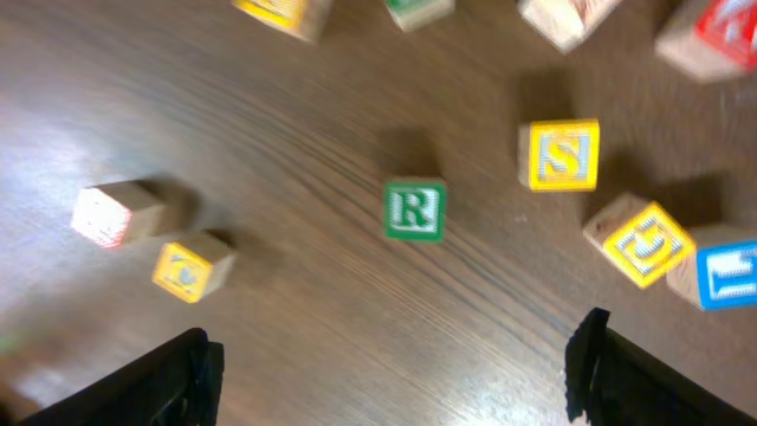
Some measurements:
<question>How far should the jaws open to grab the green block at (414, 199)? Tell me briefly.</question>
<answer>Roughly 3.1 centimetres.</answer>
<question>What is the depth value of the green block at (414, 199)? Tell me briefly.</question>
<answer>Depth: 19.9 centimetres.</answer>
